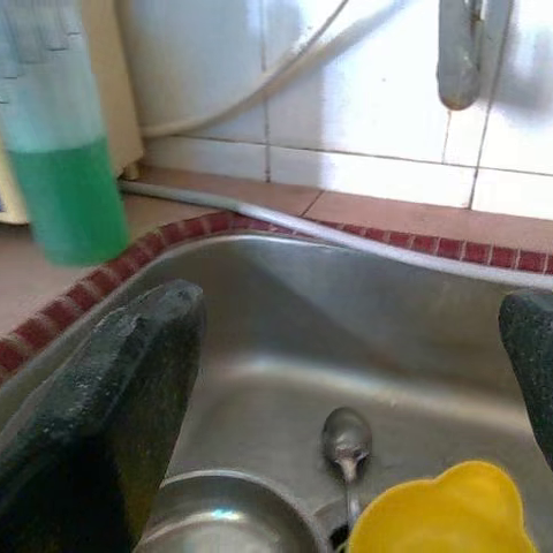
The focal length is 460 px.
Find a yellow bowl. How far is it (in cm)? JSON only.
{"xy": [464, 512], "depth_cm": 27.7}
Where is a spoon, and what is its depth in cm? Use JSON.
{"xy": [347, 431], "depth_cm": 37.2}
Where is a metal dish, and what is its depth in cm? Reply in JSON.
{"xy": [205, 509], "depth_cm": 33.0}
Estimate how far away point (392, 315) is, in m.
0.37
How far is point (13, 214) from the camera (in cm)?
32.1
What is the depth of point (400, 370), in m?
0.40
